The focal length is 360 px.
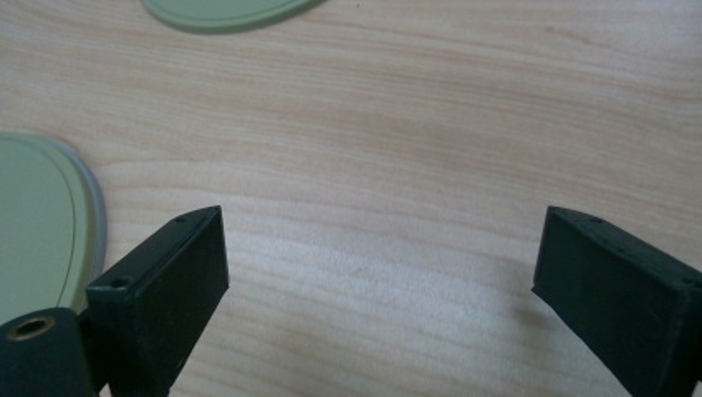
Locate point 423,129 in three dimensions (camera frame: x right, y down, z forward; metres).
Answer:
(0.029, -0.027, 0.143)

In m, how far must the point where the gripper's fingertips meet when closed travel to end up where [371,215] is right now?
0.019

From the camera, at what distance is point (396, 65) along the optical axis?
16.0cm

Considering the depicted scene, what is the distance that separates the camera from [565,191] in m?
0.123

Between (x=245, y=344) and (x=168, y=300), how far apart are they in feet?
0.198

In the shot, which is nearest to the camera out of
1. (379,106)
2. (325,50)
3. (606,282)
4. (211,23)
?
(606,282)

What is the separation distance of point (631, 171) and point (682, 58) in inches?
2.20

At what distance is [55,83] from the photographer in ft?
0.649

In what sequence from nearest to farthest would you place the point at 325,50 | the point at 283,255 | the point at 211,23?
the point at 283,255, the point at 325,50, the point at 211,23

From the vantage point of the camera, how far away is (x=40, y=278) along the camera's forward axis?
0.442 feet

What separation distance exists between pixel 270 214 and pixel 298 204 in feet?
0.038

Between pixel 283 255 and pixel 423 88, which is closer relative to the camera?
pixel 283 255

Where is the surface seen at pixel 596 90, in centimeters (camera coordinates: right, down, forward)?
(9.5, -4.2, 13.8)

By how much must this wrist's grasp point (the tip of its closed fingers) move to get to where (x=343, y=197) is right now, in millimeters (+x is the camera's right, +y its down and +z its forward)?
(-11, -7, 24)

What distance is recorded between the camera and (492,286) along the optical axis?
0.376 ft

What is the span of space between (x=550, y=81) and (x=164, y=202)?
0.165 m

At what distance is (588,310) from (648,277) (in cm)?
1.8

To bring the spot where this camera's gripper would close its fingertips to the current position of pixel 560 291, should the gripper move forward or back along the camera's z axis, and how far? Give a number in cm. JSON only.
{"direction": "back", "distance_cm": 2.7}

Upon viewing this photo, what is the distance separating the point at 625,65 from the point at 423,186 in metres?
0.095

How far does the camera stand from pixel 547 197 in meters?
0.124

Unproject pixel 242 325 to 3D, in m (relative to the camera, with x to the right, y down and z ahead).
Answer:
(-0.037, 0.043, 0.123)

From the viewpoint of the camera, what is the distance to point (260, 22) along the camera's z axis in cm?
19.0

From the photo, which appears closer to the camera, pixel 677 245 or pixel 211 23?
pixel 677 245

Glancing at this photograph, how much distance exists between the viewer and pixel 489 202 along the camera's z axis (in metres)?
0.126

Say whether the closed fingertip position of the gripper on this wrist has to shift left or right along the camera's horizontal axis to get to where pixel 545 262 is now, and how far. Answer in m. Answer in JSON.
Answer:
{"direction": "right", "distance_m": 0.040}

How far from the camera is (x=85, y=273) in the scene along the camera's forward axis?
0.135 metres

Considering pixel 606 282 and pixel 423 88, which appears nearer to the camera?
pixel 606 282
